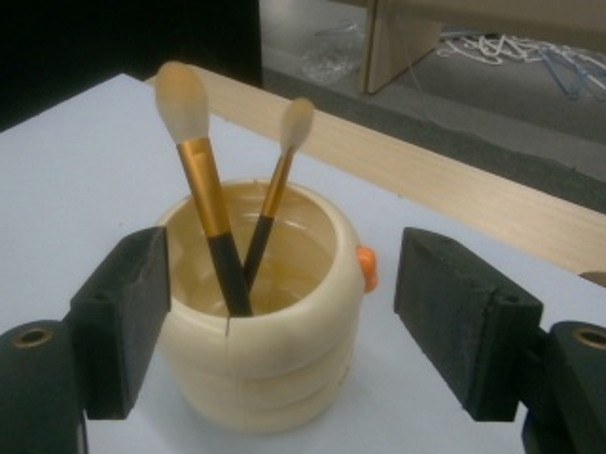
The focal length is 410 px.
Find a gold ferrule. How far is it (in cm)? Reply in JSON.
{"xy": [194, 148], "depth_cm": 18.8}
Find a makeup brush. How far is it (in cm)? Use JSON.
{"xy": [180, 89], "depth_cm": 18.2}
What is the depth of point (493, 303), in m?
0.068
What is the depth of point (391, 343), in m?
0.245
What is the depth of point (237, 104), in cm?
49.2
